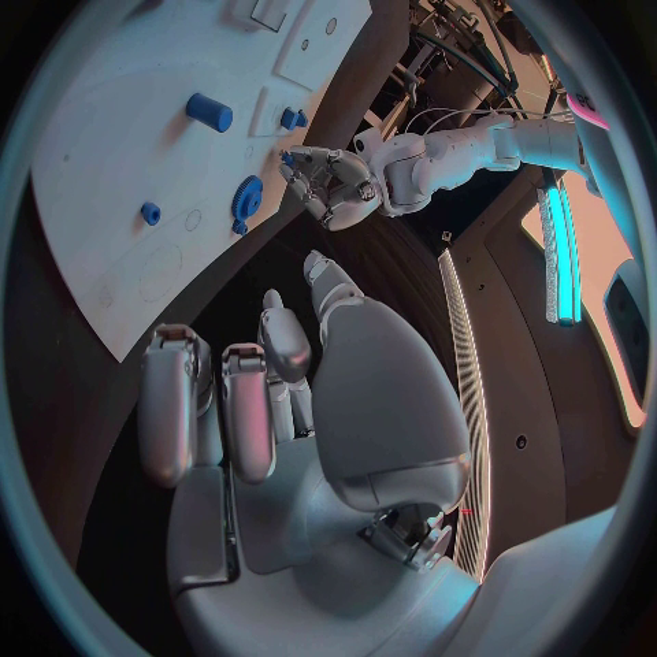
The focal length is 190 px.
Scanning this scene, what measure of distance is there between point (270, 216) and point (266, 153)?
0.542 feet

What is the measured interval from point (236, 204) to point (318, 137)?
0.845ft

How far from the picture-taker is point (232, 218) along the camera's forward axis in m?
0.250

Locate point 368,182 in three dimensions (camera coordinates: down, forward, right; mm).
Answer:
(-156, 213, 61)

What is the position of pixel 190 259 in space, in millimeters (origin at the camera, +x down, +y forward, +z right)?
(-76, 209, -182)

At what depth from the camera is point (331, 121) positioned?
1.078 ft

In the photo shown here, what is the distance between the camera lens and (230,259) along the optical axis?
0.322 meters

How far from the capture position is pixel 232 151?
0.530 ft

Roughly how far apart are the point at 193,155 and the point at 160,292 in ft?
0.457

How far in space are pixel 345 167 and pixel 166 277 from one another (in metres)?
0.259

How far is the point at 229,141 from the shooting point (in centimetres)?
14.8

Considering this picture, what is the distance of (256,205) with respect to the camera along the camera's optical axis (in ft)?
0.860

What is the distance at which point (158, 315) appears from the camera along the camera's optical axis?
0.191 meters

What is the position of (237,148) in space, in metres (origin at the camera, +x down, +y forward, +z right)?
(-0.173, 0.166, -0.103)

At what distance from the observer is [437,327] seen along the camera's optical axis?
1740mm

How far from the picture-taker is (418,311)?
157.1cm
